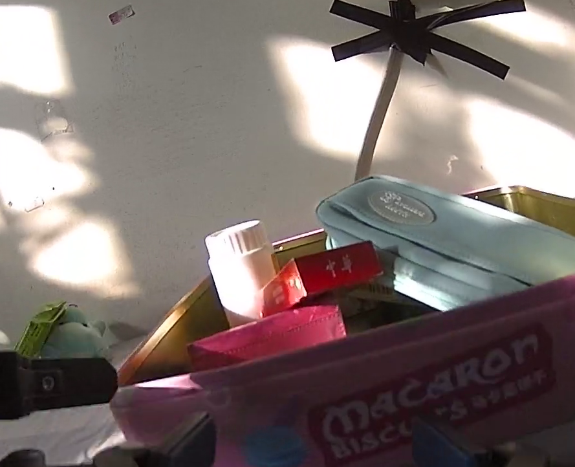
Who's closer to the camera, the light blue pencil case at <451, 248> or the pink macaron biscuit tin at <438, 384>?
The pink macaron biscuit tin is closer to the camera.
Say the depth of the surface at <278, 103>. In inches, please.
20.4 inches from the camera.
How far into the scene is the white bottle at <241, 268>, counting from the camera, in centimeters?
Somewhere near 34.4 centimeters.
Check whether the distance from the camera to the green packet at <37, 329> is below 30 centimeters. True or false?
false
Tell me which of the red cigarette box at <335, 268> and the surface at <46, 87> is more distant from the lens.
The surface at <46, 87> lies farther out.
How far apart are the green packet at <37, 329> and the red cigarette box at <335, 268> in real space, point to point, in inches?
Close to 13.3 inches.
